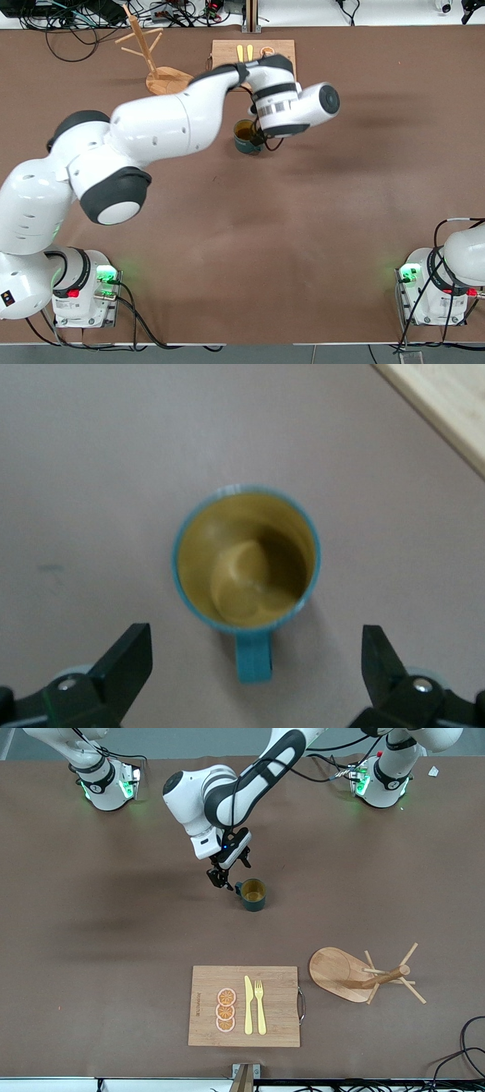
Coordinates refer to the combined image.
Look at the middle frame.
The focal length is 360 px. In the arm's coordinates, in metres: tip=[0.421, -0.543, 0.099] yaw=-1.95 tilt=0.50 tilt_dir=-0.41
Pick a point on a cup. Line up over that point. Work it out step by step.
Cup: at (248, 571)
Where the gripper would land: (259, 648)
Offset right in the picture ≈ -0.013 m
Offset up in the picture ≈ 0.062 m
Picture right, in the arm's axes = (cos(yaw), sin(yaw)) = (cos(-1.95), sin(-1.95)) = (-0.370, -0.929)
Picture up, in the arm's axes = (-sin(yaw), cos(yaw)) = (0.929, -0.370)
Move = offset right · picture right + offset up · picture up = -0.013 · (-0.370, -0.929) + 0.062 · (0.929, -0.370) = (0.062, -0.011) m
Goal = tip + move = (0.421, -0.543) + (0.062, -0.011) = (0.483, -0.554) m
Length of the move = √(0.062² + (-0.011)²) = 0.063 m
Already lined up (within 0.02 m)? 0.063 ≥ 0.02, so no
